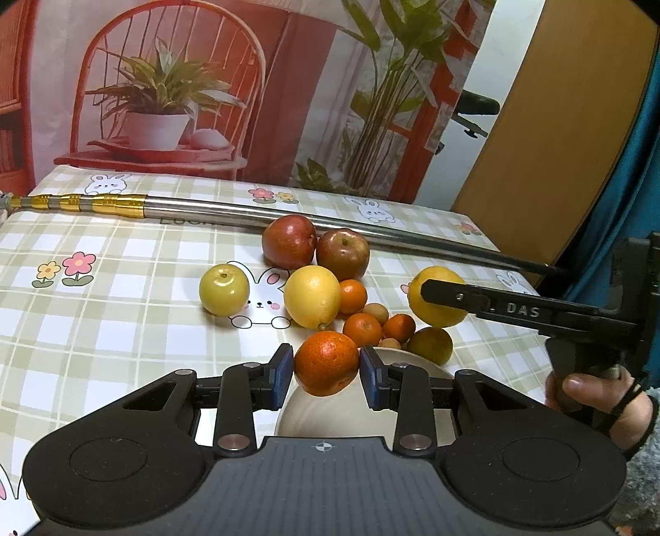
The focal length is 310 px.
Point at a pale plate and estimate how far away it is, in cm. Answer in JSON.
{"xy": [342, 414], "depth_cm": 22.4}
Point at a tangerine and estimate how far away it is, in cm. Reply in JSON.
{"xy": [326, 361], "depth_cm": 13.4}
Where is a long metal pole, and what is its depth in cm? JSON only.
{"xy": [129, 205], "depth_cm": 31.5}
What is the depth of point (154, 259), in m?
0.290
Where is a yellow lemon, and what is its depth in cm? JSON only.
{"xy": [312, 295], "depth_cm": 26.3}
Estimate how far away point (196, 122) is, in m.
0.541
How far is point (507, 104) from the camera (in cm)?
53.7
